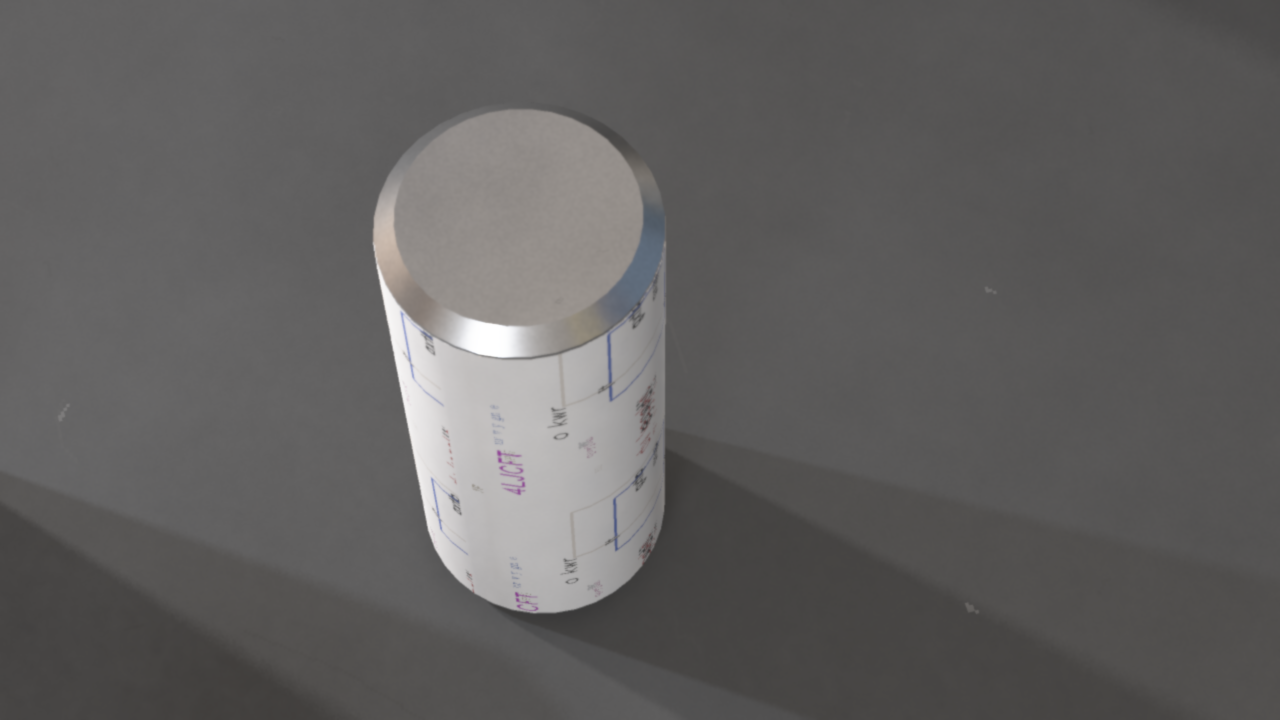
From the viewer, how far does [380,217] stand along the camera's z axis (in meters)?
0.492

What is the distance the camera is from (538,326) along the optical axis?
0.479 m

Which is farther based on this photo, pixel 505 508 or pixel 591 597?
pixel 591 597

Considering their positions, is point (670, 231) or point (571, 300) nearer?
point (571, 300)

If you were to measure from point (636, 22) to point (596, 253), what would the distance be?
0.192 m

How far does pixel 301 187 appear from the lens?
646mm

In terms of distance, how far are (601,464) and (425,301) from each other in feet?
0.216

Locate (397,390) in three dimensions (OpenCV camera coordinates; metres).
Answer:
(-0.056, 0.007, 0.622)

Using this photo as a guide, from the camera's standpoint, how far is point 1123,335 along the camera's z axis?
627 millimetres

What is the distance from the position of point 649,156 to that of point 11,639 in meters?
0.186

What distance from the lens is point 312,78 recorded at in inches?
25.98

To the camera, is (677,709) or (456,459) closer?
(456,459)

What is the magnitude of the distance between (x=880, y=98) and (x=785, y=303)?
61 millimetres

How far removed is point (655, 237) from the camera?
0.489m

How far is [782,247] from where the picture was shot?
2.094 feet

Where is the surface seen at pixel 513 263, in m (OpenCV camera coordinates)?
(-0.023, -0.017, 0.484)

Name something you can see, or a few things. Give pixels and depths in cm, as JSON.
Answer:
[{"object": "can", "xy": [530, 349], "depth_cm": 48.0}]

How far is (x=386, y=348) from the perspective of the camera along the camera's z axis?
0.627 m
